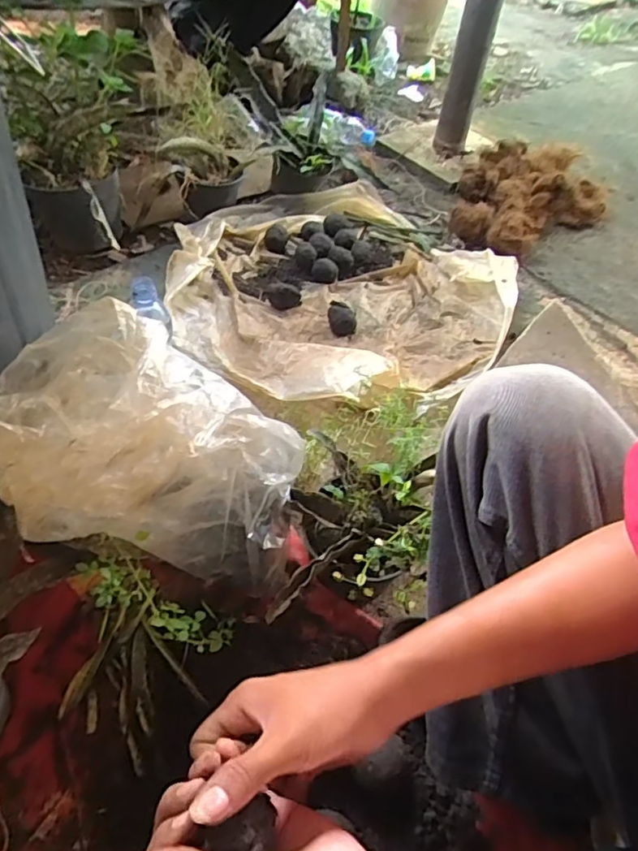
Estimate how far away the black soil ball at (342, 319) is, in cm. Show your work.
Edges: (340, 301), (340, 338)
True size ≈ 6.9 cm
Size in pixels = 338 − 301 = 37 px
Focal length ≈ 550 px
Distance = focal length × true size ÷ size in pixels = 550 × 6.9 ÷ 37 = 102.6 cm
